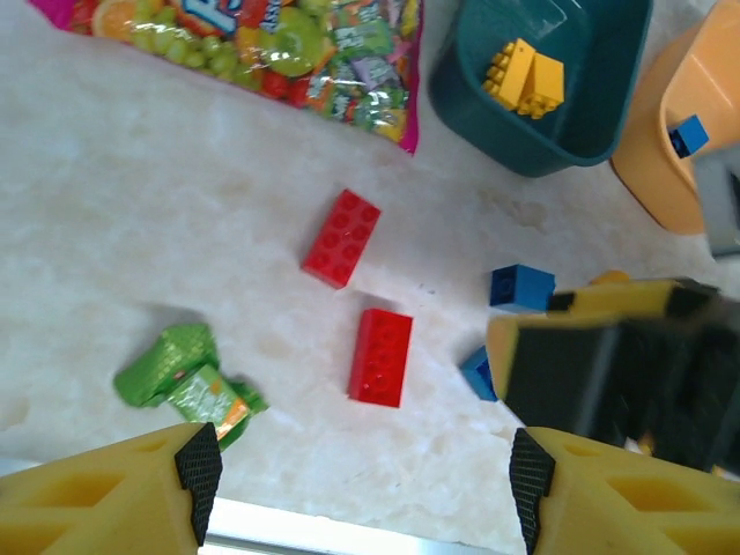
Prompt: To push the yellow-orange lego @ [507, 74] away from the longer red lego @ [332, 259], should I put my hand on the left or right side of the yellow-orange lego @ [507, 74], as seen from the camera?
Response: left

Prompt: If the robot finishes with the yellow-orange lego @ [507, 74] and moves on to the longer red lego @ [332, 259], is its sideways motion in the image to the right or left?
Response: left

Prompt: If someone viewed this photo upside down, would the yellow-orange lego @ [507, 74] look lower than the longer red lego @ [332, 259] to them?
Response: yes

